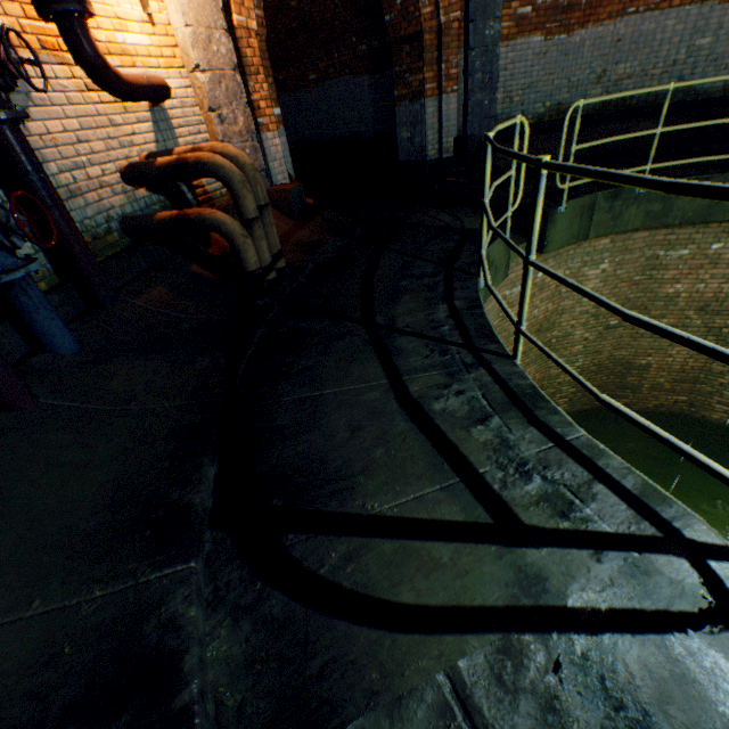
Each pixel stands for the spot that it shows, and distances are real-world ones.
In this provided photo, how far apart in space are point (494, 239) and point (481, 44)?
5.10 meters

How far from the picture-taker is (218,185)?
486 centimetres

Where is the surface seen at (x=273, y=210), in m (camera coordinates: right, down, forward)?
(-1.37, -2.33, 5.50)

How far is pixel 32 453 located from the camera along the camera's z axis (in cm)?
198

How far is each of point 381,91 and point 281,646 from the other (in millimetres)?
10502

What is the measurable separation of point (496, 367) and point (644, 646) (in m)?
1.55

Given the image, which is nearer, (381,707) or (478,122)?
(381,707)

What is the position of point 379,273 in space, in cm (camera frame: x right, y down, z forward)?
(17, -101, 407)

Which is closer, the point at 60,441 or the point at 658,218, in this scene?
the point at 60,441

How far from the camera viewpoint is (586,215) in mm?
5652

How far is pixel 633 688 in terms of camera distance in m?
1.17

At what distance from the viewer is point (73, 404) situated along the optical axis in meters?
2.31

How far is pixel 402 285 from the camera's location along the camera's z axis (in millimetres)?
3746

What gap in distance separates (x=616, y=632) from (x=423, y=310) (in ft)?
8.10

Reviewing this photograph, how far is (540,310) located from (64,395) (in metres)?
6.92

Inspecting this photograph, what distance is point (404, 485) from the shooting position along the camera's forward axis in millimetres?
1819

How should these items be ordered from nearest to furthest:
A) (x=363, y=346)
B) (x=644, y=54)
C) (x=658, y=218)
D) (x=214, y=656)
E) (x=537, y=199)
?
(x=214, y=656) → (x=537, y=199) → (x=363, y=346) → (x=658, y=218) → (x=644, y=54)

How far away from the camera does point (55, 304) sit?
111 inches

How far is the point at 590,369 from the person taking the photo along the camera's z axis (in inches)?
315

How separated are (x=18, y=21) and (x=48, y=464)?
11.1ft

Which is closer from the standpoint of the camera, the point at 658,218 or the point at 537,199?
the point at 537,199

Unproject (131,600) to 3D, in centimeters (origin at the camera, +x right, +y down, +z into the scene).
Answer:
(-91, 92, 142)

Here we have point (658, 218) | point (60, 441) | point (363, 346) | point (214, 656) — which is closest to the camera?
point (214, 656)
